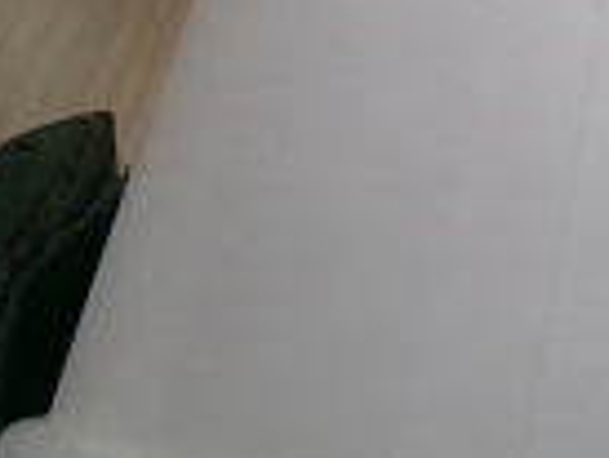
The estimated depth of point (x=571, y=331) from the camera is 5.3 cm.
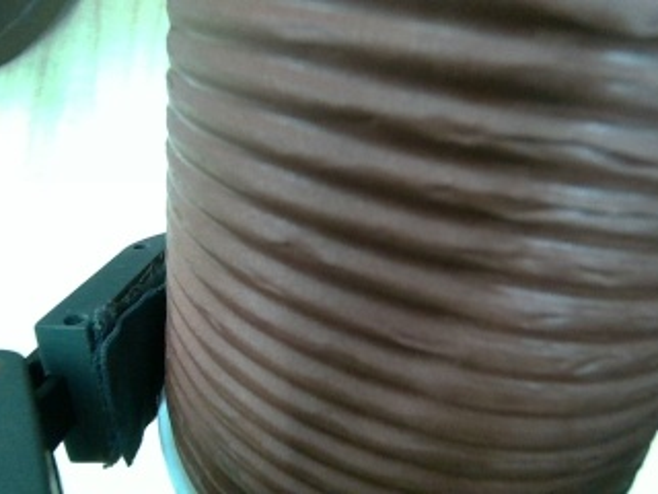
The estimated depth of point (x=124, y=408) from the camera is 7.4 cm.
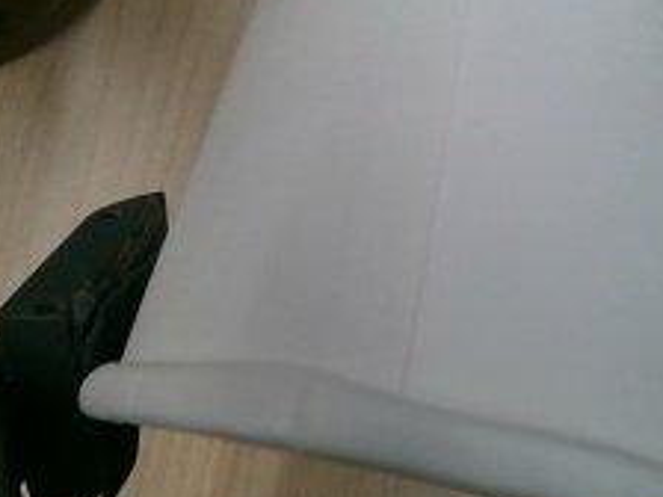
The estimated depth of point (x=167, y=42) from the camera is 20.5 cm.
